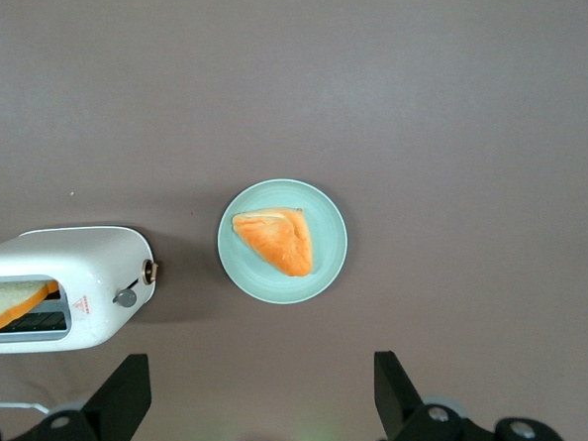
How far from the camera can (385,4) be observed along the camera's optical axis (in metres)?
0.540

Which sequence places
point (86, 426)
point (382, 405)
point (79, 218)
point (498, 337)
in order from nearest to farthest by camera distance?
1. point (86, 426)
2. point (382, 405)
3. point (79, 218)
4. point (498, 337)

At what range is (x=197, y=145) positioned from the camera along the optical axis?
58.3 cm

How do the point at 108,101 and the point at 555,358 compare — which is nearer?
the point at 108,101

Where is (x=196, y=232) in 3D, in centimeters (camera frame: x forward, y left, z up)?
(61.2, 15.7, -1.9)

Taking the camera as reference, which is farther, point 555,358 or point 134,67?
point 555,358

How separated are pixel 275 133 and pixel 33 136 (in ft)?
1.237

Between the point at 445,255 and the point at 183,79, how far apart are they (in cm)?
49.1

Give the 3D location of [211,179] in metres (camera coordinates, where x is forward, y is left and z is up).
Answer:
(0.594, 0.129, 0.063)

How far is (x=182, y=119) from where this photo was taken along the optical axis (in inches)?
22.62

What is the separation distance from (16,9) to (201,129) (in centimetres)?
31.4

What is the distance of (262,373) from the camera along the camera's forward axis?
664 mm

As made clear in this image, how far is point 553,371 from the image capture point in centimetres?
66.1

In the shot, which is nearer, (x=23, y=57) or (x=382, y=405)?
(x=382, y=405)

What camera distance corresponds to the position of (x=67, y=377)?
26.37 inches

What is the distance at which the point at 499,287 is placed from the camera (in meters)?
0.629

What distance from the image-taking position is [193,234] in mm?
612

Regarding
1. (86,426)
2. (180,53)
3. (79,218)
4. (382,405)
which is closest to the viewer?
(86,426)

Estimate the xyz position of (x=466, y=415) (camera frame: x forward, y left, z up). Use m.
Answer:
(0.680, -0.308, -0.348)

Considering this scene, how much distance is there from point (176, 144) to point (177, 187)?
67 mm

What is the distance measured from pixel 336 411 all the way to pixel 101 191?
21.60 inches

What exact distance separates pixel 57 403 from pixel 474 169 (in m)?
0.823

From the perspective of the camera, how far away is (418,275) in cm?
62.5
